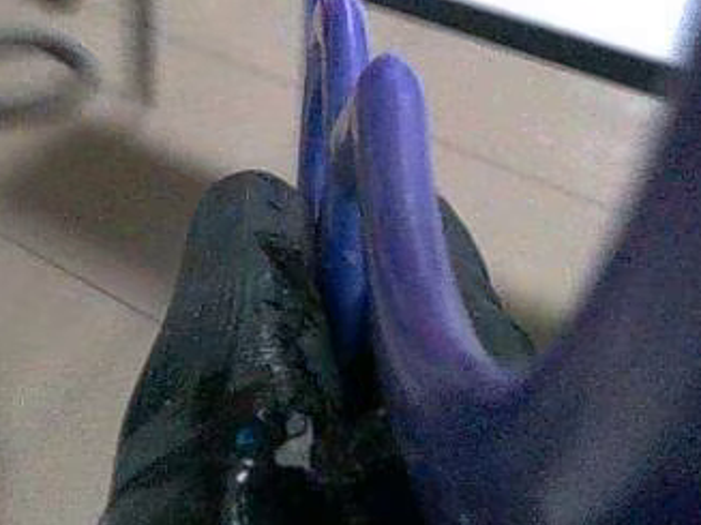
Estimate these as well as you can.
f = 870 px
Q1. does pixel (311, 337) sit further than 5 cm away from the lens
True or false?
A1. True

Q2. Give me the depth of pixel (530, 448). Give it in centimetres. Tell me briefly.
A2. Pixel (530, 448) is at a depth of 6.7 cm.

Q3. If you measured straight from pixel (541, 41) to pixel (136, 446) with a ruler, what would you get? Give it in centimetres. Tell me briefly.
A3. Pixel (541, 41) and pixel (136, 446) sit about 30.3 cm from each other.

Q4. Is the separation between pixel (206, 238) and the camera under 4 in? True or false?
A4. True

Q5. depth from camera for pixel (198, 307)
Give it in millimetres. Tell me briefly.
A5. The camera sees pixel (198, 307) at a depth of 69 mm.

